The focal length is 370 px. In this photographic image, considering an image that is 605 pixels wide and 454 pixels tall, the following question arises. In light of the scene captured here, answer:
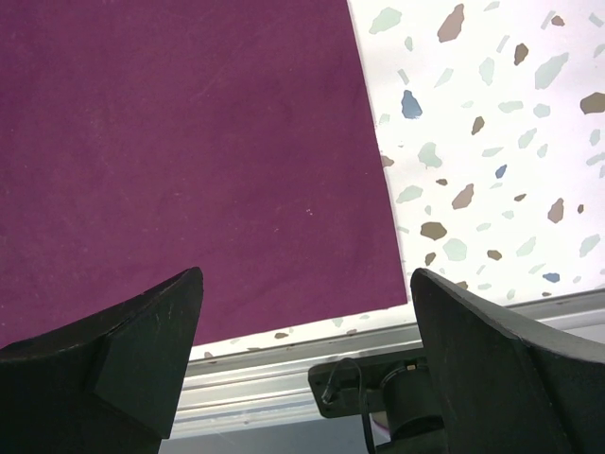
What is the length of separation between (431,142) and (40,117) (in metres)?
0.278

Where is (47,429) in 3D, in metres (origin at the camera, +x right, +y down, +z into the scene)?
(-0.046, 0.035, 0.065)

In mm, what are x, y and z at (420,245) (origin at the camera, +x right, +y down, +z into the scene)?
(89, 10, 302)

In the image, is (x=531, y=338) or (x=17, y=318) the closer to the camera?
(x=531, y=338)

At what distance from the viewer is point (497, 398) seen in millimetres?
82

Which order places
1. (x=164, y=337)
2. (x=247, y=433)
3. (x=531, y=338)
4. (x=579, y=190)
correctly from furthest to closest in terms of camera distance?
(x=247, y=433), (x=579, y=190), (x=164, y=337), (x=531, y=338)

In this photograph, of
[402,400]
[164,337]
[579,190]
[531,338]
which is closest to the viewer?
[531,338]

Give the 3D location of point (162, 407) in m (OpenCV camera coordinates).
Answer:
(-0.044, 0.051, 0.109)

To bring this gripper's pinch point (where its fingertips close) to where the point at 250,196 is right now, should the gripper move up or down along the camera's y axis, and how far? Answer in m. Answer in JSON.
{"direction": "up", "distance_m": 0.046}

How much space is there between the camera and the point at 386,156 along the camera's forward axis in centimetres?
26.8

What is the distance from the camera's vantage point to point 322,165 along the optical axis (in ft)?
0.892

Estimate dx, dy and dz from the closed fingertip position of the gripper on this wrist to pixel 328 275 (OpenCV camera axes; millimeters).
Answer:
(17, 18, 167)

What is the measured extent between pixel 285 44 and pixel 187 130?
3.52 inches

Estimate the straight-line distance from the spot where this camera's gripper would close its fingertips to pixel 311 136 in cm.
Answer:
14.2

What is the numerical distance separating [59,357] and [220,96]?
0.219 metres

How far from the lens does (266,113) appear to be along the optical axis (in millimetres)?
256

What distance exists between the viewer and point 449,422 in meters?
0.110

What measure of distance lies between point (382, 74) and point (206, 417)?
0.385 metres

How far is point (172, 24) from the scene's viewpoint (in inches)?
9.11

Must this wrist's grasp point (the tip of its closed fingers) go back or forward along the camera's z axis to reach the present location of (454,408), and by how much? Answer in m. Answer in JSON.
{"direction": "back", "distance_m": 0.042}

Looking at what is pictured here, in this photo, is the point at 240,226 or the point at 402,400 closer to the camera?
the point at 240,226

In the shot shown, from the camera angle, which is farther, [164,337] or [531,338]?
[164,337]

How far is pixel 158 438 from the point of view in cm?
10.6

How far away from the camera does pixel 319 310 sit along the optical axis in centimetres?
33.4

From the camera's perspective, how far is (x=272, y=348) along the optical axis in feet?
1.184

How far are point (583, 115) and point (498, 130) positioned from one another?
5.7cm

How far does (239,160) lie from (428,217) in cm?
15.1
